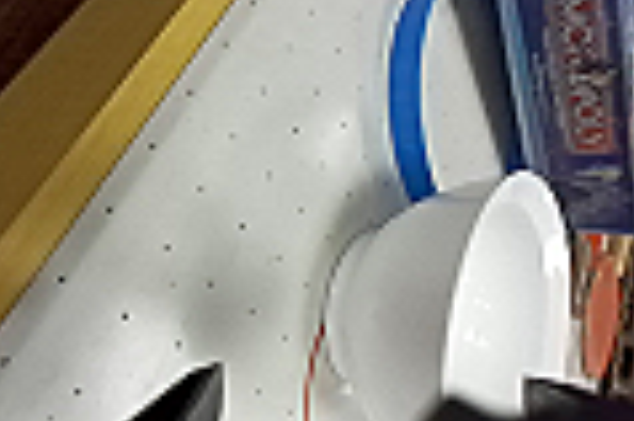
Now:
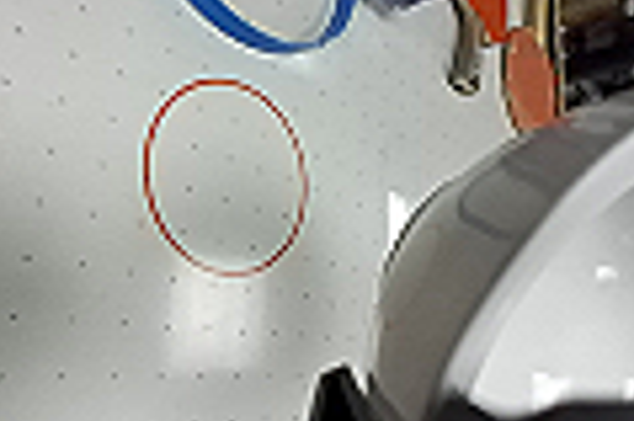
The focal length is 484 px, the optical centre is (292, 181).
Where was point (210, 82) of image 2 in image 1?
hidden
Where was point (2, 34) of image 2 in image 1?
[255, 174]
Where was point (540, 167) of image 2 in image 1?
on the gripper
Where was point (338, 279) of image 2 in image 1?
out of view
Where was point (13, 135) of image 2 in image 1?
[225, 288]
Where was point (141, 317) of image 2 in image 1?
out of view
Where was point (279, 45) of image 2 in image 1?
hidden
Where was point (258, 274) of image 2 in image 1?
out of view
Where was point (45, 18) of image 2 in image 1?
[292, 165]
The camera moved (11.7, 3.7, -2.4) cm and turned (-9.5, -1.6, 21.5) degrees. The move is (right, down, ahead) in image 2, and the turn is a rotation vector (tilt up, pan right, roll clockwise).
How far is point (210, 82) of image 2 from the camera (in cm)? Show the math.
Match in image 1: hidden, so can't triangulate
Estimated depth ≈ 29.9 cm
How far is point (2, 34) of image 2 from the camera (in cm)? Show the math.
Match in image 1: (255, 174)
Lens distortion: small
With the camera's turn undone = (255, 174) rotated by (9.5, 1.6, -21.5) degrees = (253, 107)
Parallax in x = 253 − 2 = 251 px
Pixels from centre = 253 − 292 = -39 px
Depth = (focal length × move right − pixels from centre × move ahead) / parallax = (484 × 11.7 − (-39) × (-2.4)) / 251 = (5662.8 − 93.6) / 251 = 5569.2 / 251 = 22.2 cm
